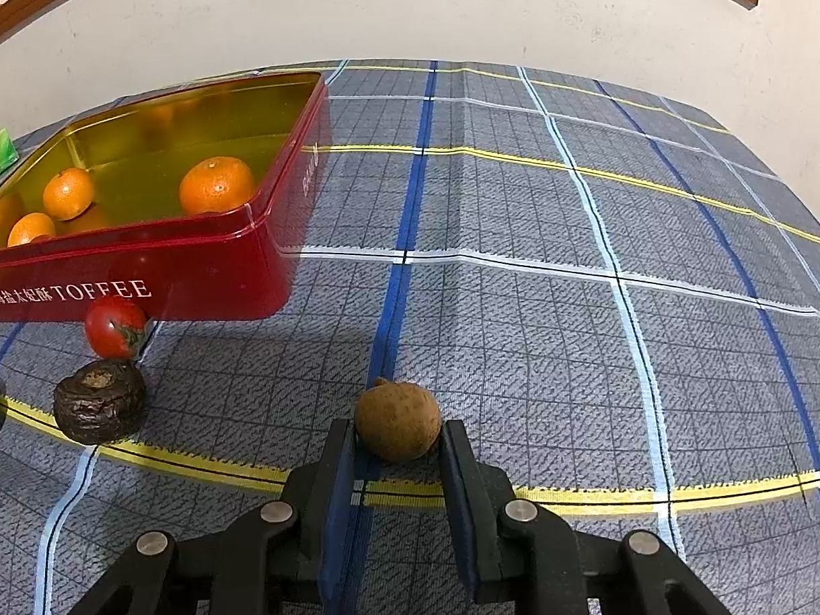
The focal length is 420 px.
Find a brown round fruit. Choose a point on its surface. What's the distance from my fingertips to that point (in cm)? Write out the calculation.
Where the fingertips would meet: pixel (399, 442), depth ≈ 12.9 cm
Brown round fruit: pixel (397, 420), depth ≈ 11.2 cm
Forward = object depth - fingertip depth = 11.2 - 12.9 = -1.7 cm
Right of the fingertips ≈ -0.1 cm
Down from the fingertips ≈ -1.1 cm
Total distance = sqrt(forward^2 + right^2 + down^2) = sqrt((-1.7)^2 + (-0.1)^2 + (-1.1)^2) = 2.0 cm
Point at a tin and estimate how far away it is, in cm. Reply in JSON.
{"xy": [143, 282], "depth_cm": 14.6}
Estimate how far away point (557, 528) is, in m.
0.07
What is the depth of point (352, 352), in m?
0.15
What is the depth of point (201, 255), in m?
0.14
